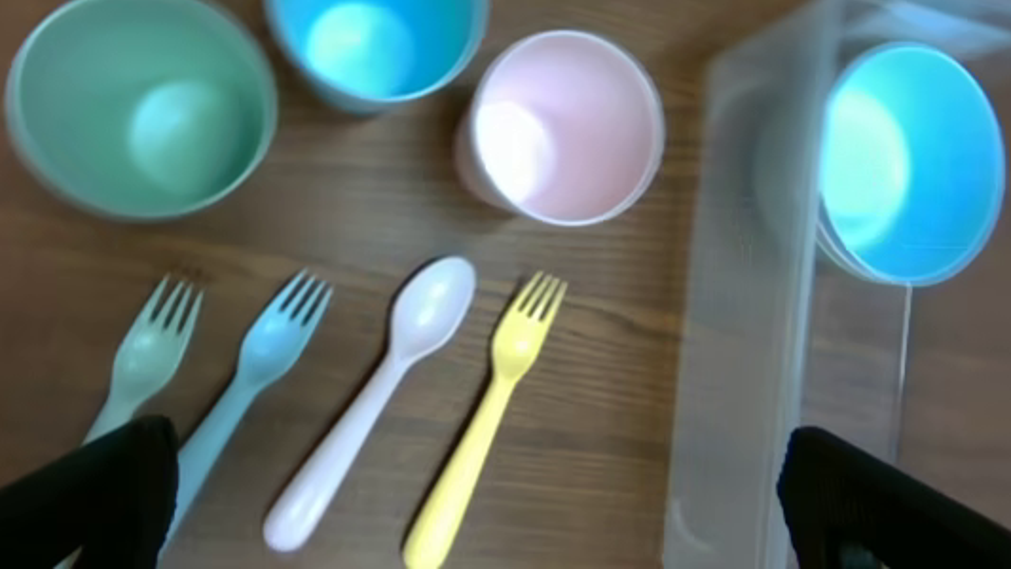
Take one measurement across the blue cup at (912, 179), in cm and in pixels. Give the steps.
Actual span ≈ 12.6 cm
Opposite edges: (909, 283), (916, 44)
Span in pixels = √((916 − 909)² + (283 − 44)²) = 239 px
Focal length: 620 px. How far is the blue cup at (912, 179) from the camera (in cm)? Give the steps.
Depth = focal length × actual span / span in pixels = 620 × 12.6 / 239 = 32.7 cm
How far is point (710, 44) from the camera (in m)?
0.352
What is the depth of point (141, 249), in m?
0.274
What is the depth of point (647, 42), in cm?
34.1
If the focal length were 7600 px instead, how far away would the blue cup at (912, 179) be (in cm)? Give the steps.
Depth = focal length × actual span / span in pixels = 7600 × 12.6 / 239 = 400.7 cm
